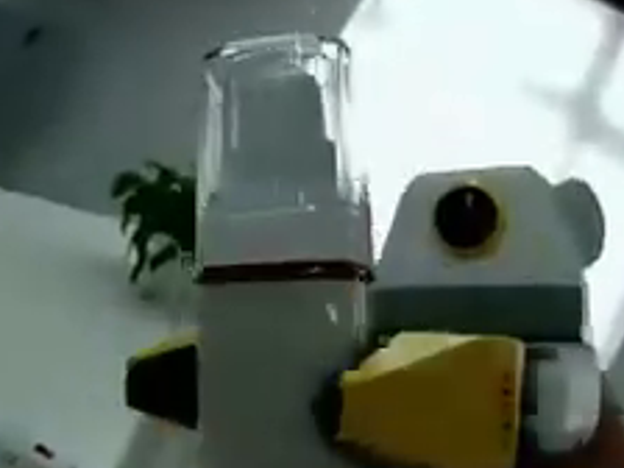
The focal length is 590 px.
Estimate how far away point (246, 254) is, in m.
0.095
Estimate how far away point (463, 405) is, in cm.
9.2
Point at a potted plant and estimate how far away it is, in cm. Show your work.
Position in the image: (154, 199)
Endpoints: (150, 162), (164, 292)
Size in pixels = sqrt((164 - 150)**2 + (292 - 162)**2) = 131 px
Real size ~ 26.9 cm
Distance from the camera = focal length * real size / size in pixels = 590 * 26.9 / 131 = 121.2 cm
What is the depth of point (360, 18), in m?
2.567
